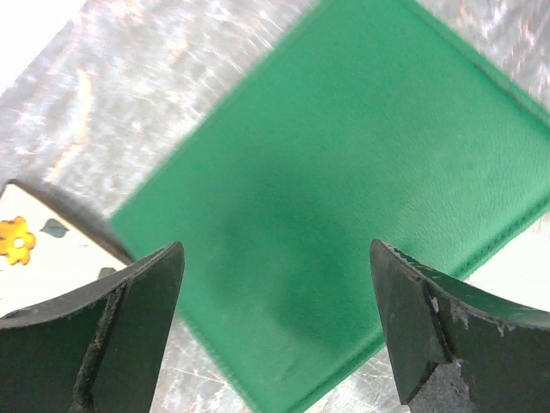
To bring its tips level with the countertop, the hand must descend 13.3cm.
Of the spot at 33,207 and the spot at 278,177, the spot at 33,207 is lower.
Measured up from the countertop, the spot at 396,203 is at 9.0cm.
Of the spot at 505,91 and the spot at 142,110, the spot at 505,91 is higher.
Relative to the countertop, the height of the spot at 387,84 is 9.0cm.
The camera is 27.8cm above the countertop.
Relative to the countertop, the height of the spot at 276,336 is 9.0cm.
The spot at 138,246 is 8.9cm above the countertop.
